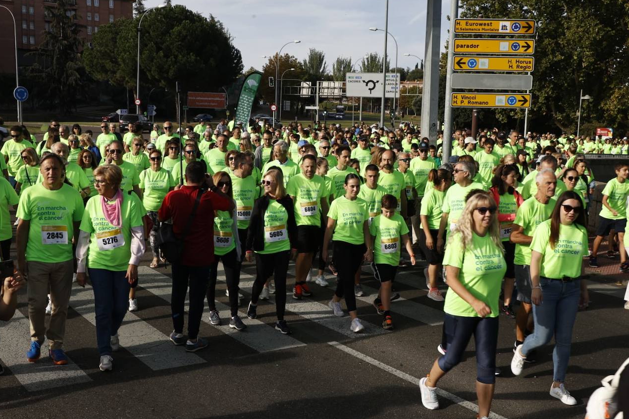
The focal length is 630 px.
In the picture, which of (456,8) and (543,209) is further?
(456,8)

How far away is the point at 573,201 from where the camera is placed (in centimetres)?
528

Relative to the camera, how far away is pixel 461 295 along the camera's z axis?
4623mm

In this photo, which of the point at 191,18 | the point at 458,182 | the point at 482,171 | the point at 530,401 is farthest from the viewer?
the point at 191,18

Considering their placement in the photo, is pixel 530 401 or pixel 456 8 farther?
pixel 456 8

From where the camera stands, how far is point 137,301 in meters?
7.98

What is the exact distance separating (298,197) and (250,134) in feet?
23.9

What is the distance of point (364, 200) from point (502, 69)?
5.34 m

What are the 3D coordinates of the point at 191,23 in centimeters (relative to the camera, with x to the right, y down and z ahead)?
(-1314, -1991, 6756)

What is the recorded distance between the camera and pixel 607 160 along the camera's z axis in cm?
1930

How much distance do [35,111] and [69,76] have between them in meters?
7.37

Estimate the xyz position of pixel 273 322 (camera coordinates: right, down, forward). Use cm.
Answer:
(-47, 132, 733)

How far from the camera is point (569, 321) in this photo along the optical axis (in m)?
5.28

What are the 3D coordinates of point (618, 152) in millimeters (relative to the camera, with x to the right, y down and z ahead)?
(13722, -2556, 28521)

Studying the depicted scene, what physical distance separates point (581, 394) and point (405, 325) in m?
2.27

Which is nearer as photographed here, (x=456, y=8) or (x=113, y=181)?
(x=113, y=181)

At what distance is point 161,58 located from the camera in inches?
2528

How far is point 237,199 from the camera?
8.30 meters

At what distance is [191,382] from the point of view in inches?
218

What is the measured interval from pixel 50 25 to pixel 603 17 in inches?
2395

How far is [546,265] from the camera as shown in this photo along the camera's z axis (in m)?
5.33

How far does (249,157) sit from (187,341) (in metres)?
2.65

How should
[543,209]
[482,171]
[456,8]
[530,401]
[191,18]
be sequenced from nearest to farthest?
[530,401], [543,209], [456,8], [482,171], [191,18]
